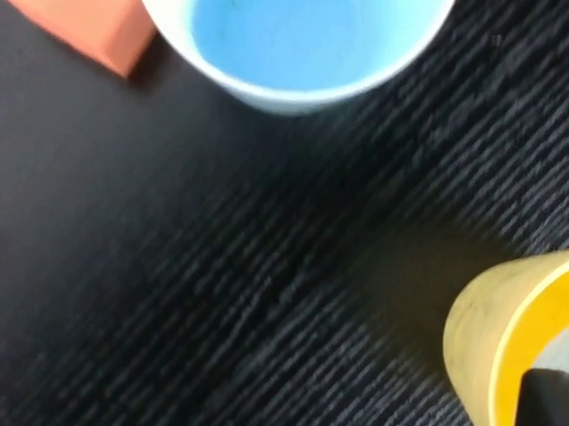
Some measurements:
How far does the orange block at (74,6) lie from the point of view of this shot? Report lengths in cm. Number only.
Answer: 22.6
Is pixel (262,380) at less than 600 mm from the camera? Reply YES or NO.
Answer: YES
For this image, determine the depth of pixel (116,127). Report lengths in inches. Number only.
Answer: 10.2
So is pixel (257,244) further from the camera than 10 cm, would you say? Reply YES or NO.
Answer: YES
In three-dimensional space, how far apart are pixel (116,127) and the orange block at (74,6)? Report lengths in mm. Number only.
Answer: 47
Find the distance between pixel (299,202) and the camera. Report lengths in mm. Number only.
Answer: 257
